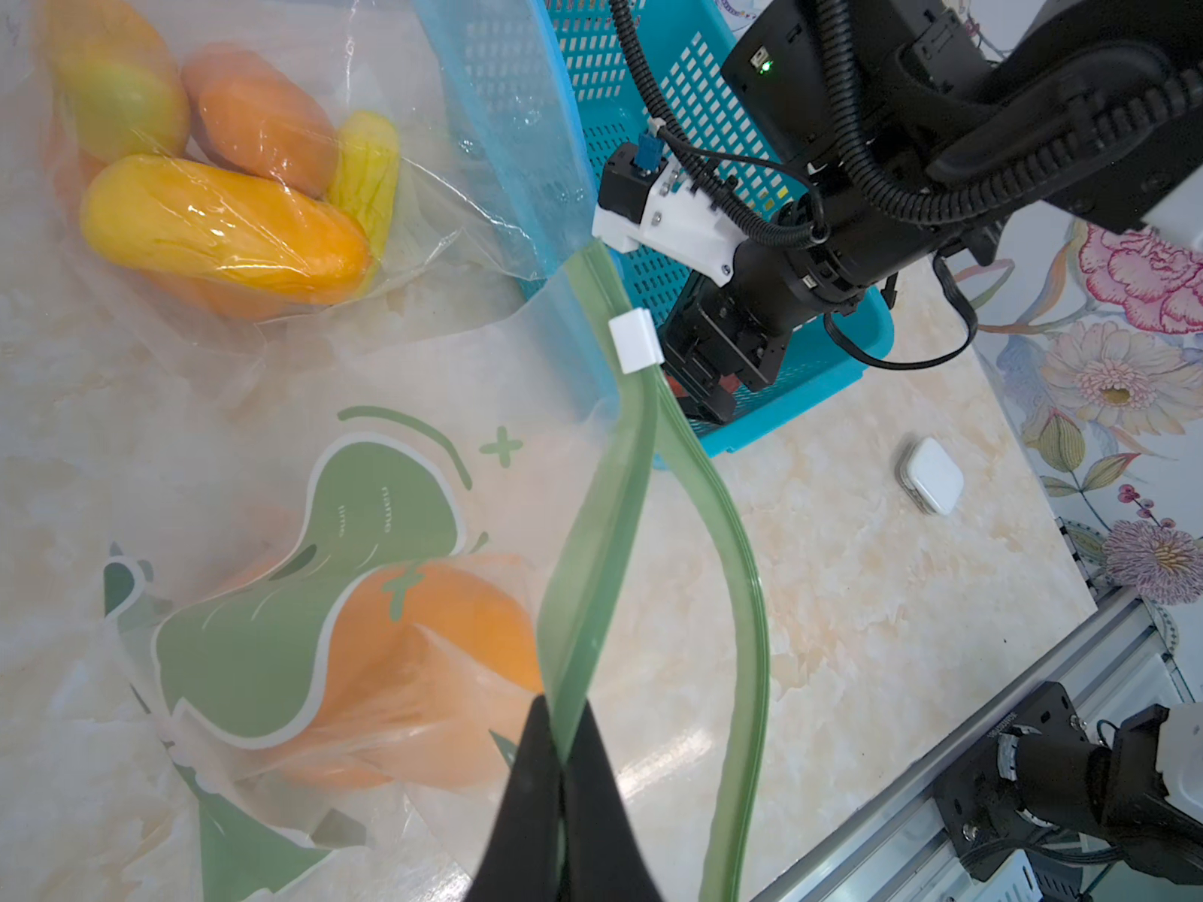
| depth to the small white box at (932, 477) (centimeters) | 49.5 |
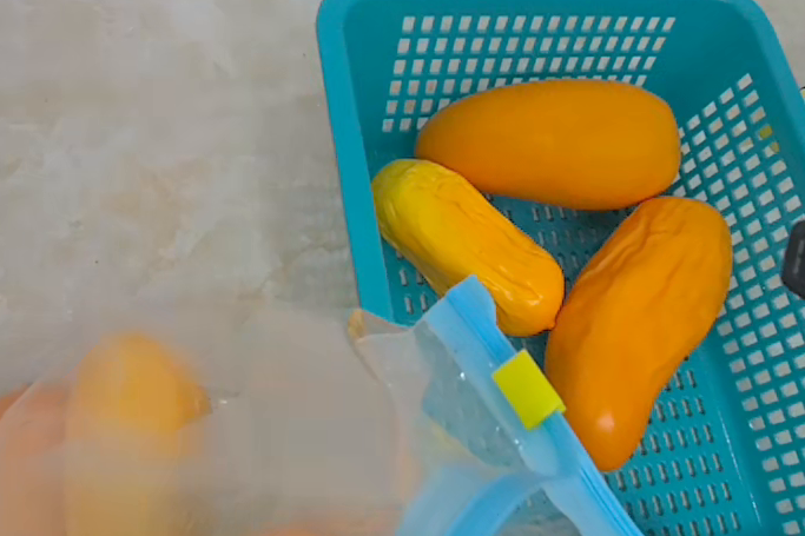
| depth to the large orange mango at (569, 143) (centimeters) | 42.2 |
